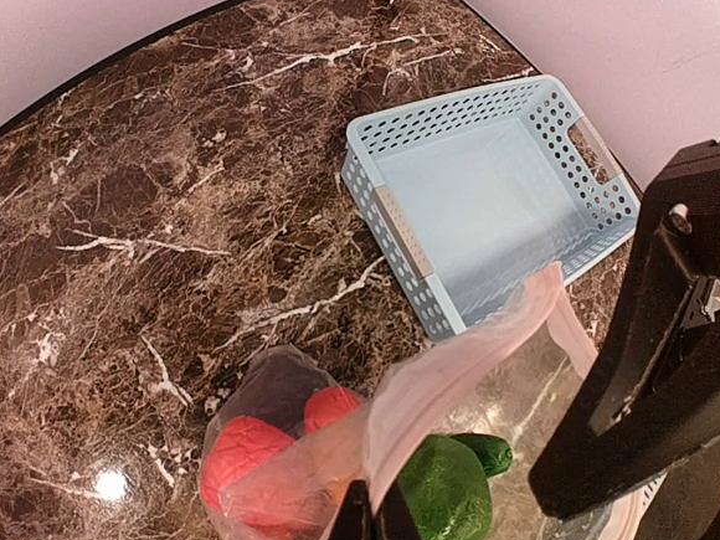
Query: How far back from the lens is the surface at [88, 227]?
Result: Around 34.0 cm.
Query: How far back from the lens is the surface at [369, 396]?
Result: Around 36.3 cm.
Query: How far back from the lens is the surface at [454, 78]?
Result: Around 50.6 cm.
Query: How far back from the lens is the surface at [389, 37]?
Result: Around 50.0 cm.
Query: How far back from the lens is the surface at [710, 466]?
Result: Around 43.8 cm.
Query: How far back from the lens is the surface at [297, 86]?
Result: Around 44.0 cm.
